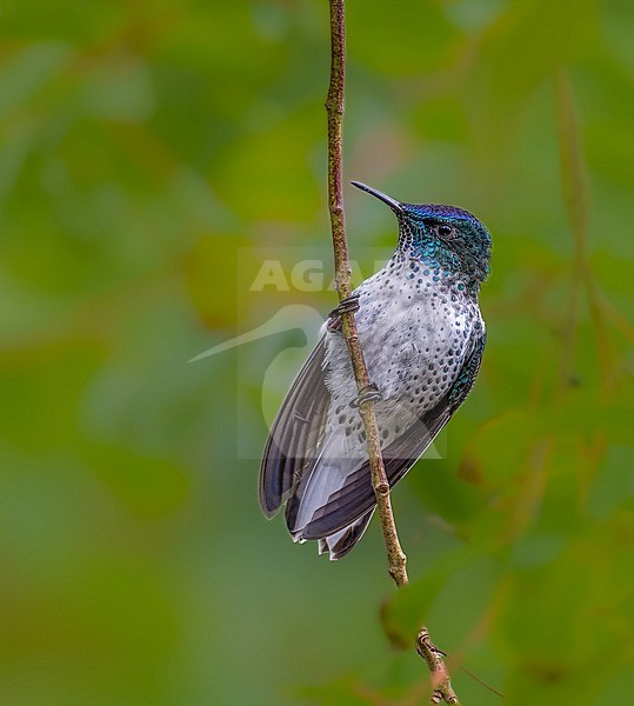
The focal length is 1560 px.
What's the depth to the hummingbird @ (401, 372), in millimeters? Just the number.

364

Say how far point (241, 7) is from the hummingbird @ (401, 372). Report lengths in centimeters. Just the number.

9

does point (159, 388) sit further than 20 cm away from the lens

yes

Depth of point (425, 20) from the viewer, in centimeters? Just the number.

32

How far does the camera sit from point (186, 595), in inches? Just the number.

16

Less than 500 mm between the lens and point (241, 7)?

yes

